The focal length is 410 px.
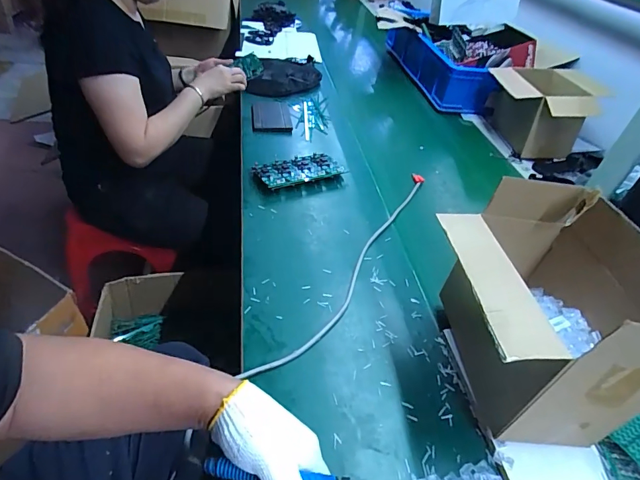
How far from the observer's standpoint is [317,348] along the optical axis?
0.590m

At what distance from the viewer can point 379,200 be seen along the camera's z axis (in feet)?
2.911

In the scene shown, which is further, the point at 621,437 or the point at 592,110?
the point at 592,110

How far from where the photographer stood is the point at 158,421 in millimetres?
400

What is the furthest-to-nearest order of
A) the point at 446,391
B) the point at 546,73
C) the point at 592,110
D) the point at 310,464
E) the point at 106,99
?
the point at 546,73 > the point at 592,110 > the point at 106,99 > the point at 446,391 > the point at 310,464

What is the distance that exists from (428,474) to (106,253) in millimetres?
942

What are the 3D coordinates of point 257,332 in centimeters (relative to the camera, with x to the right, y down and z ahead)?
(-9.2, 13.4, 59.8)

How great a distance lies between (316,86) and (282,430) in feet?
3.632

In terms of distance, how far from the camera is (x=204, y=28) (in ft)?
5.620

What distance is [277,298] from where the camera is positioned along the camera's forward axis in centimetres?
64.5

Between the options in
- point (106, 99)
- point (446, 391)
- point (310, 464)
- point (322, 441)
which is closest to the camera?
point (310, 464)

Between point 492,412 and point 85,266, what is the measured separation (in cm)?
102.0

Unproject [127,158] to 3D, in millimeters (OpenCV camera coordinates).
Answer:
(-416, -176, 847)

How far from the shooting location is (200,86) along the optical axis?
2.960ft

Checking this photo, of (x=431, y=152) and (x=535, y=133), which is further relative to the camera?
(x=431, y=152)

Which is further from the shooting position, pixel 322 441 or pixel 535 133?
pixel 535 133

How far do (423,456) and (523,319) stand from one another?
0.202 meters

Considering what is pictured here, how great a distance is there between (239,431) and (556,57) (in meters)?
1.475

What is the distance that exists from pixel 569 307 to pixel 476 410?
186 mm

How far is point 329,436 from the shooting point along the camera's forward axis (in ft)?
1.656

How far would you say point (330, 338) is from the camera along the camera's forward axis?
0.607m

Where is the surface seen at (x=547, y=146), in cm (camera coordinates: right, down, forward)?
(59.1, -24.7, 110.3)

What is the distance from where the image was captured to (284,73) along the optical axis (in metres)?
1.218
